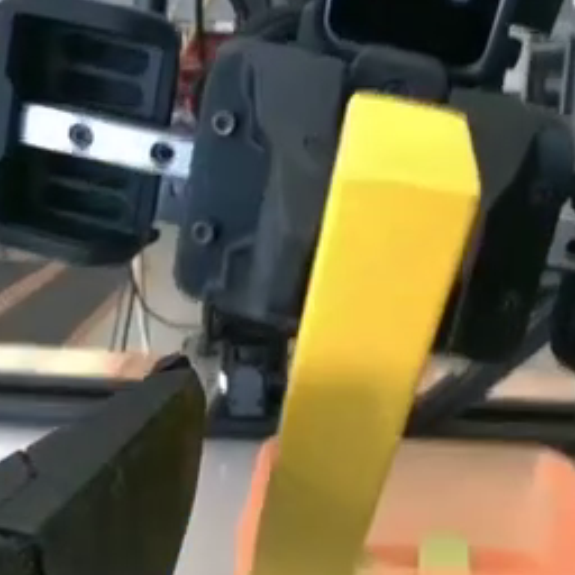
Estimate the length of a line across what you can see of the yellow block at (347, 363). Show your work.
Real span ≈ 1.7 cm
Opposite edges: (295, 352), (418, 379)
Apparent span = √((418 - 295)² + (379 - 352)²) = 126 px
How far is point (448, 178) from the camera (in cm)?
8.9
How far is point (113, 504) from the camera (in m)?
0.071
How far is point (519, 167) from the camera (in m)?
0.148
